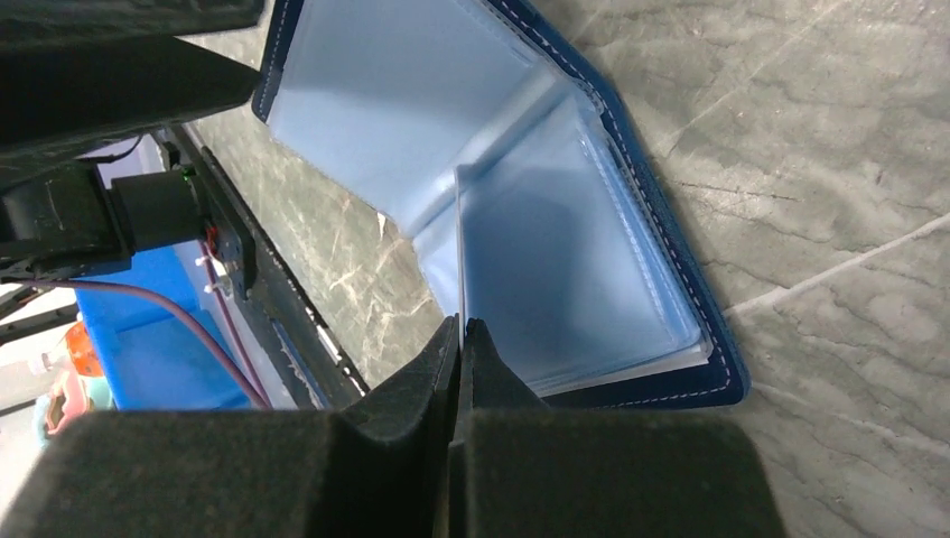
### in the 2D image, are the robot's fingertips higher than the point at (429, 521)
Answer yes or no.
Yes.

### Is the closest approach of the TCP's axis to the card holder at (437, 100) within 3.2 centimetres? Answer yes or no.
No.

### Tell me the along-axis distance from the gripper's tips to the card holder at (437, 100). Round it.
4 centimetres.

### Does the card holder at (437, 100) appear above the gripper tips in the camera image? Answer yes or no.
Yes.

